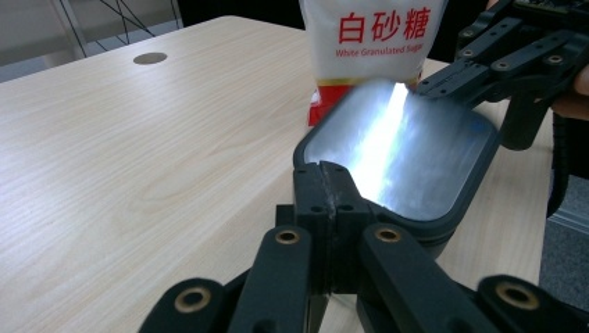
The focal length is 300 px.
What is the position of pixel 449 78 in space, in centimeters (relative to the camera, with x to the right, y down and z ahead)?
(8.3, -4.8, 16.2)

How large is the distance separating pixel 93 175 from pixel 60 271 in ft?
0.306

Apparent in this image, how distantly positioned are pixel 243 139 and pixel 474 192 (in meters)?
0.228

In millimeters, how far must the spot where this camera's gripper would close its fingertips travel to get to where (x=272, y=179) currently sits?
147

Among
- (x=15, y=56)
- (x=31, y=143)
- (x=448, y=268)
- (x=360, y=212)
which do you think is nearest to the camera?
(x=360, y=212)

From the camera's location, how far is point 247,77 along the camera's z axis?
0.413m

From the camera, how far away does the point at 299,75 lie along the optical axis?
16.42 inches

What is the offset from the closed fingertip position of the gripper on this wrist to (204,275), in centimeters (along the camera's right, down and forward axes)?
(-6.7, 6.2, 7.8)

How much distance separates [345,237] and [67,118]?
37.3 cm

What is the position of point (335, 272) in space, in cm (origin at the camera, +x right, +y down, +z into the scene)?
(1.1, 2.9, 8.3)

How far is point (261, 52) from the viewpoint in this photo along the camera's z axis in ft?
1.584

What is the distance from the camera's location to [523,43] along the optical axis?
18.2 centimetres

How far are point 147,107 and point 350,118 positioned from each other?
11.01 inches

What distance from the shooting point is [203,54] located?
0.473m

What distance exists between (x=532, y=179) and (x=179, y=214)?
0.296 m

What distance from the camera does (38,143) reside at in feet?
0.968

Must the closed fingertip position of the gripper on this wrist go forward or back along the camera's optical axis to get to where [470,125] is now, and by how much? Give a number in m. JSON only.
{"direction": "forward", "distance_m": 0.020}

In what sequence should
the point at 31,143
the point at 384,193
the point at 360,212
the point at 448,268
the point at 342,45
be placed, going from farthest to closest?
the point at 31,143
the point at 342,45
the point at 448,268
the point at 384,193
the point at 360,212

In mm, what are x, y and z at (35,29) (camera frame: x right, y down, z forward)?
(-1055, -558, 1219)

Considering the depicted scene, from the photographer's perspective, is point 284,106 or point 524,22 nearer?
point 524,22

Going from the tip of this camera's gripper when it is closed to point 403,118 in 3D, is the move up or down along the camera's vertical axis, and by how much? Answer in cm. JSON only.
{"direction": "up", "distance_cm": 3.1}

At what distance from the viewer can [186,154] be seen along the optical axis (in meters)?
0.283

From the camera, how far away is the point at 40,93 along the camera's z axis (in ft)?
1.221

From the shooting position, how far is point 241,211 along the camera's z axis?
0.231 metres

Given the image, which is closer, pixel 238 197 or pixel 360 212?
pixel 360 212

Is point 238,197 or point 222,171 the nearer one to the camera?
point 238,197

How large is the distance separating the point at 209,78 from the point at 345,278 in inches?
14.99
